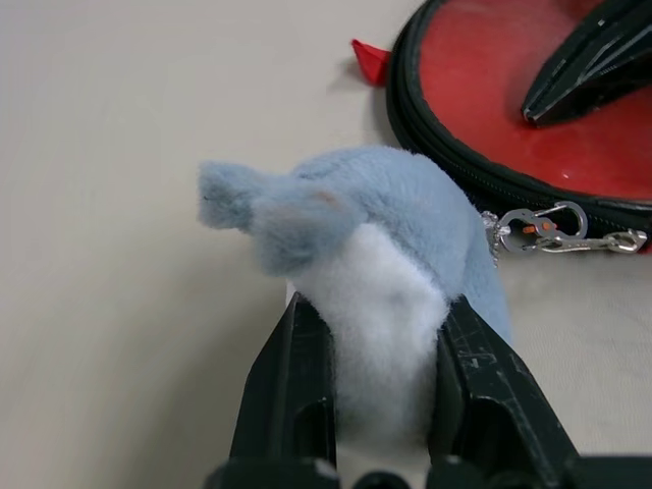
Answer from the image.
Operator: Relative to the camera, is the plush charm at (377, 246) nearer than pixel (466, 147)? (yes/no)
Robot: Yes
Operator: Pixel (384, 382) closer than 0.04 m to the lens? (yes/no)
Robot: No
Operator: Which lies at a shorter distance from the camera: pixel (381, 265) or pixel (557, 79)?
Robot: pixel (381, 265)
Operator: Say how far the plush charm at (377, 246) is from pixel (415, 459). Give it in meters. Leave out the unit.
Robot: 0.040
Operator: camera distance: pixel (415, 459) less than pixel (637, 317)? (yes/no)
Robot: Yes
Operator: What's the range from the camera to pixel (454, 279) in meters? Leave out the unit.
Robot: 0.072
